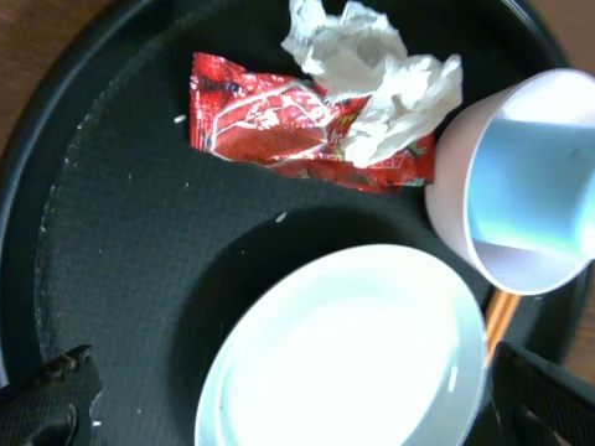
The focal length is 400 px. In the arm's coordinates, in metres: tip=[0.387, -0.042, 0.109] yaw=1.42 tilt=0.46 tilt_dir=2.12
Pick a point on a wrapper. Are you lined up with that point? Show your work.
Wrapper: at (273, 120)
Where the gripper would land: (214, 253)
Offset right in the image ≈ 0.027 m
Offset up in the image ≈ 0.066 m
Image right, in the arm's axes = (cos(yaw), sin(yaw)) = (cos(1.42), sin(1.42)) = (0.150, 0.989)
Image up, in the arm's axes = (-sin(yaw), cos(yaw)) = (-0.989, 0.150)
Move = offset right × image right + offset up × image up = 0.027 × (0.150, 0.989) + 0.066 × (-0.989, 0.150) = (-0.061, 0.037) m
New position = tip + move = (0.387, -0.042) + (-0.061, 0.037) = (0.326, -0.005) m
Distance to move = √((-0.061)² + 0.037²) = 0.071 m
Lined up (within 0.02 m)? 0.071 ≥ 0.02, so no
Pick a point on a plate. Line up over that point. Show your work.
Plate: at (347, 353)
Where the gripper would land: (214, 253)
Offset right in the image ≈ 0.078 m
Offset up in the image ≈ -0.068 m
Image right, in the arm's axes = (cos(yaw), sin(yaw)) = (cos(1.42), sin(1.42)) = (0.150, 0.989)
Image up, in the arm's axes = (-sin(yaw), cos(yaw)) = (-0.989, 0.150)
Move = offset right × image right + offset up × image up = 0.078 × (0.150, 0.989) + (-0.068) × (-0.989, 0.150) = (0.079, 0.067) m
New position = tip + move = (0.387, -0.042) + (0.079, 0.067) = (0.466, 0.025) m
Distance to move = √(0.079² + 0.067²) = 0.104 m
Already lined up (within 0.02 m)? 0.104 ≥ 0.02, so no
